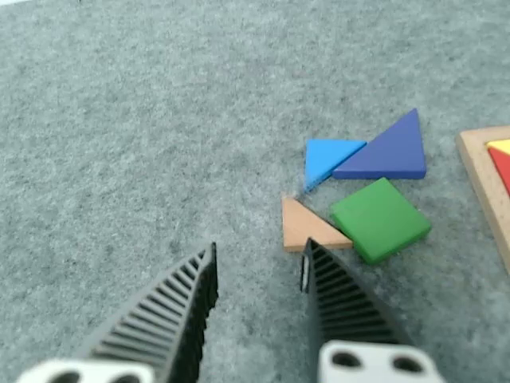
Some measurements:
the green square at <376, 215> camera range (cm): 17
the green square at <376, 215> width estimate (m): 0.03
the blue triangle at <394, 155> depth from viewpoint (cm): 19
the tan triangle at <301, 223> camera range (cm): 18
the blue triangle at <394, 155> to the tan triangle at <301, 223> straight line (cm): 6
